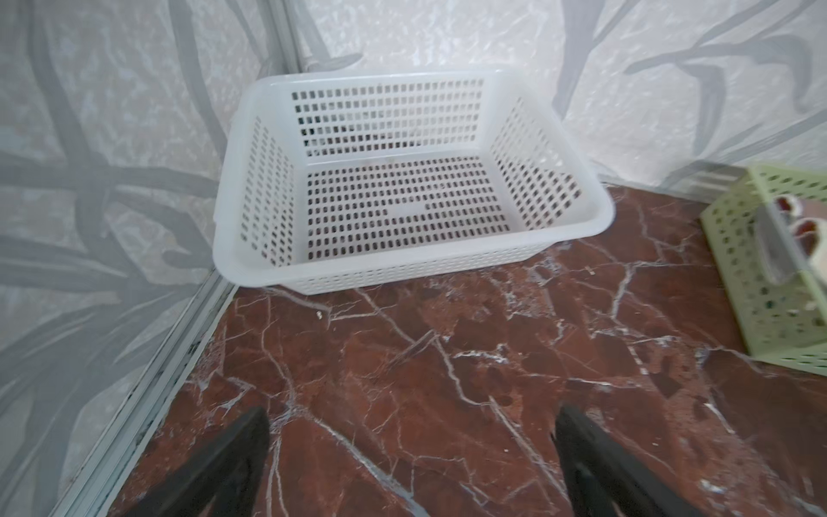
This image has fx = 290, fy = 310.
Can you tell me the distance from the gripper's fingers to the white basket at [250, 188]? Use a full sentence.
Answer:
Measured at the fingertips, my distance to the white basket at [250, 188] is 269 mm.
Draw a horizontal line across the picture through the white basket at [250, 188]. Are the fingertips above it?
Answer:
No.
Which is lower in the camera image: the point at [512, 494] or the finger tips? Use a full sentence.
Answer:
In the camera image, the point at [512, 494] appears lower than the finger tips.
